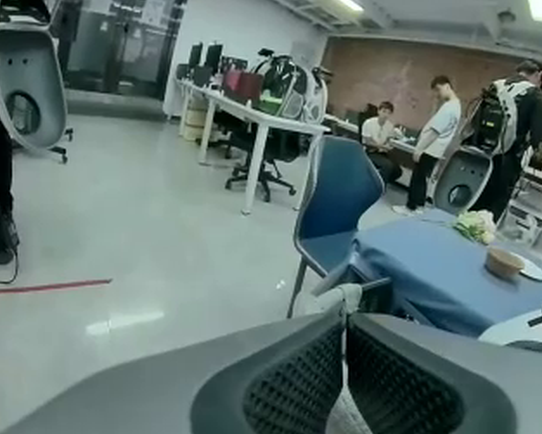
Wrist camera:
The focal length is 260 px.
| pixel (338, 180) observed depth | 3.2 feet |
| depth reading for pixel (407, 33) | 11.1 feet |
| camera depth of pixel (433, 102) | 10.9 feet |
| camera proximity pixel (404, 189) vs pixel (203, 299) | Pixel (203, 299) |
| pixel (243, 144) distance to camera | 7.9 feet |
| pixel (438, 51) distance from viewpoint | 10.2 feet |
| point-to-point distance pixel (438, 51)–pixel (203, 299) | 15.1 feet |
